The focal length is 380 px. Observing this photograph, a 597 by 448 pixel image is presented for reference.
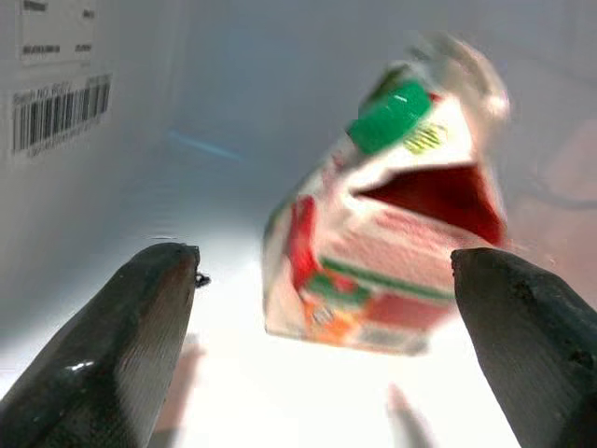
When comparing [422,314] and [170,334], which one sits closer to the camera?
[170,334]

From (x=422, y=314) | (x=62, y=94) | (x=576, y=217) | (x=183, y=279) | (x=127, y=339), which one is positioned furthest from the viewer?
(x=576, y=217)

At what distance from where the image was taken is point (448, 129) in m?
0.11

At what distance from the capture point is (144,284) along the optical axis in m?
0.07

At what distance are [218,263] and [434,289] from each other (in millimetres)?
88

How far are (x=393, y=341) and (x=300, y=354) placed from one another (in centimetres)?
3.7

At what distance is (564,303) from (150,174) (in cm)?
18.2

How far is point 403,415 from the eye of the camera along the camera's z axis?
134 mm

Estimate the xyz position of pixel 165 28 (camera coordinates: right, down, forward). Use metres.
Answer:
(-0.065, -0.094, 0.182)

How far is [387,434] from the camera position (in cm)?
12.6

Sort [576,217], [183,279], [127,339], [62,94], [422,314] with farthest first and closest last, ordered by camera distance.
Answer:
[576,217], [422,314], [62,94], [183,279], [127,339]

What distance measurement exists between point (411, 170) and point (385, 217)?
0.058 feet

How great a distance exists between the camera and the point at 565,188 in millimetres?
277

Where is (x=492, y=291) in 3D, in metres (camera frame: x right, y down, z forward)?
(0.043, 0.016, 0.082)

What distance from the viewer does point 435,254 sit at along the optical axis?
4.55 inches

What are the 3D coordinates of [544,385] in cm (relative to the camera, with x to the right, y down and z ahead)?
(4.3, 2.9, 6.5)

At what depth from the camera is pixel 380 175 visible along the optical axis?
0.11 metres

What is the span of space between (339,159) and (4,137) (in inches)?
3.85

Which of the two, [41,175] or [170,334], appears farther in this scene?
[41,175]

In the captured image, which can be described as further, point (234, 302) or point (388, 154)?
point (234, 302)

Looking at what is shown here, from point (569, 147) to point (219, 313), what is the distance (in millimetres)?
264

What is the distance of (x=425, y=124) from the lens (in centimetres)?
11.2

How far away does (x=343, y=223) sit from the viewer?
0.368 feet
